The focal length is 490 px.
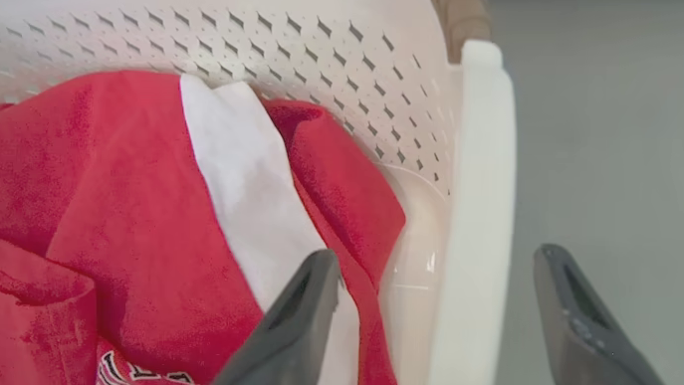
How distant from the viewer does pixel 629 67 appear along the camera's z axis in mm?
233

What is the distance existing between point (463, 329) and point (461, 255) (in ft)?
0.039

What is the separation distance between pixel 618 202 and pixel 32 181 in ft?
0.852

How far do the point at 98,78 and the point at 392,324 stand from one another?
0.169 m

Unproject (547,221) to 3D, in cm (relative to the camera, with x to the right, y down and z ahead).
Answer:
(10.0, 1.4, 22.6)

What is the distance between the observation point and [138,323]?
206mm

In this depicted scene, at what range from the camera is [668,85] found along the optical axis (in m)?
0.227

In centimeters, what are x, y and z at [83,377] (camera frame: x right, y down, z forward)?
(-9.7, 7.0, 20.4)

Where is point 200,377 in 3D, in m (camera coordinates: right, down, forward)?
(-0.052, 0.070, 0.198)

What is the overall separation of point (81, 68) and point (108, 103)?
0.094 ft

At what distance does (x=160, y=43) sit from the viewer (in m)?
0.211

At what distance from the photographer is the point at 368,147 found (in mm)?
226

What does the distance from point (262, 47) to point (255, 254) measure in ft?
0.266

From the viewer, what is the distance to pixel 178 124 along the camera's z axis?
0.216 m

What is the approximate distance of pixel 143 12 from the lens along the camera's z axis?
0.643ft

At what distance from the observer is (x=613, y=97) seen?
0.765 feet

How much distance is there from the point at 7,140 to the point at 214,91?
0.085 m

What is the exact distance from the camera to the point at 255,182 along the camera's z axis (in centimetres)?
20.9
